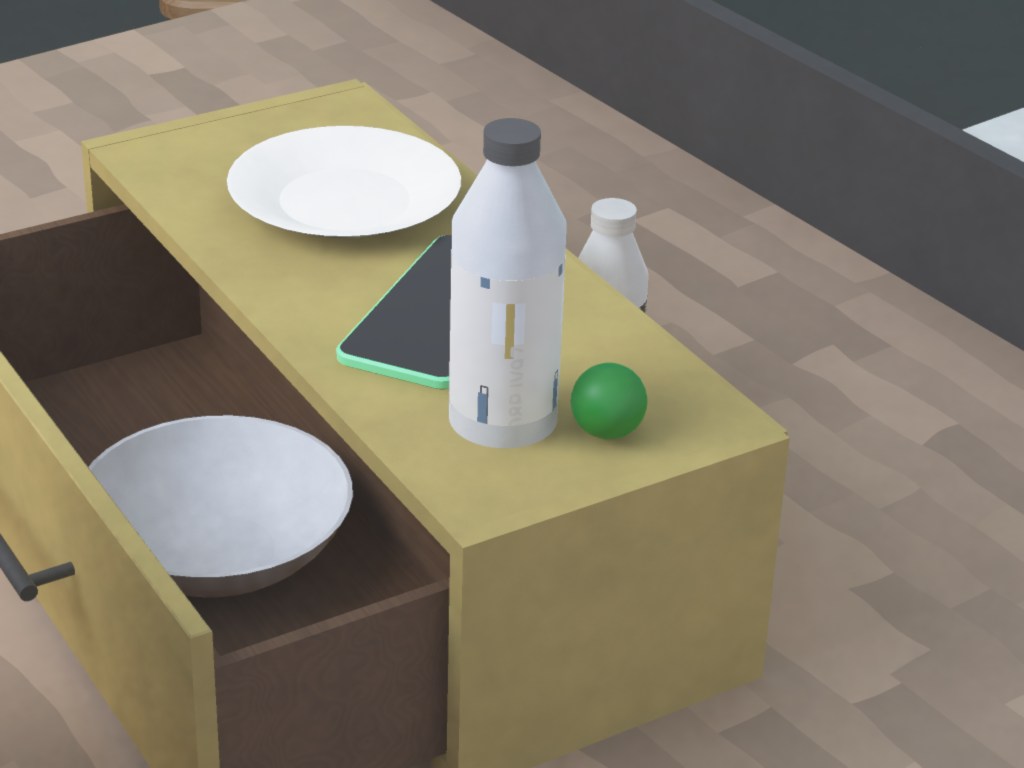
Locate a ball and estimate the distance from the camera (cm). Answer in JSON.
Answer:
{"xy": [609, 401], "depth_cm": 125.0}

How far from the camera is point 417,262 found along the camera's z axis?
142.1 cm

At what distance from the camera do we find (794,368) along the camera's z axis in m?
1.67

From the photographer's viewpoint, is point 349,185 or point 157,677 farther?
point 349,185

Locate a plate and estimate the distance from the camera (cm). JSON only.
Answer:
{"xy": [344, 181], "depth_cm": 151.6}

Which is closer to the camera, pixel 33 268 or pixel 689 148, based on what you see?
pixel 33 268

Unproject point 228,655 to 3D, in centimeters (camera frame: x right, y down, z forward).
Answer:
(-14.6, 14.0, 117.9)

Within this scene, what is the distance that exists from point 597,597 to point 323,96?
0.52 metres

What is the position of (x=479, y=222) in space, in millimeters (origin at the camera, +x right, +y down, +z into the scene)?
(-17, -85, 1202)

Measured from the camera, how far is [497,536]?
47.20 inches

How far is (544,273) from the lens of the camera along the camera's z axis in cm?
121.4

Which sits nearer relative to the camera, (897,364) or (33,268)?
(33,268)

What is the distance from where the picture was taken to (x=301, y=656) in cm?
119.8

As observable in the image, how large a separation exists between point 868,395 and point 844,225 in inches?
8.72

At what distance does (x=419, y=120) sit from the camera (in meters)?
1.99

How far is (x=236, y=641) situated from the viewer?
1.37 m

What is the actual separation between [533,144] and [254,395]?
46.5 cm

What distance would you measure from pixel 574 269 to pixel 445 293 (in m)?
0.09

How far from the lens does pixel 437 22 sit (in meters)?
2.17
